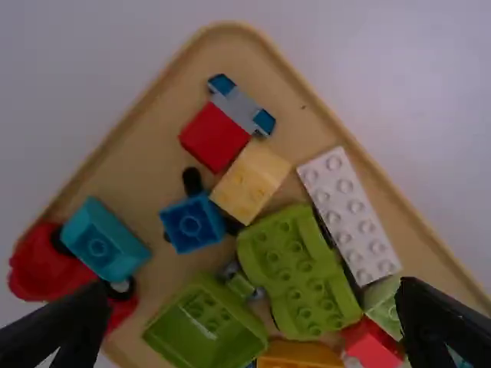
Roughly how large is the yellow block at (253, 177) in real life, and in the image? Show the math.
Actual span ≈ 4.8 cm
Edges: (227, 211), (273, 152)
Span in the image = √((273 - 227)² + (211 - 152)²) = 75 px
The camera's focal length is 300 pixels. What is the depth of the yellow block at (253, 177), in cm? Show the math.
Distance from the camera = focal length · actual span / span in the image = 300 · 4.8 / 75 = 19.2 cm
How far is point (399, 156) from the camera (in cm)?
19.5
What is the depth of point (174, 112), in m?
0.202
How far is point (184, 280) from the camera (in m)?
0.240
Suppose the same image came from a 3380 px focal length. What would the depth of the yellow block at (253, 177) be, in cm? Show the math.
Distance from the camera = focal length · actual span / span in the image = 3380 · 4.8 / 75 = 216.3 cm
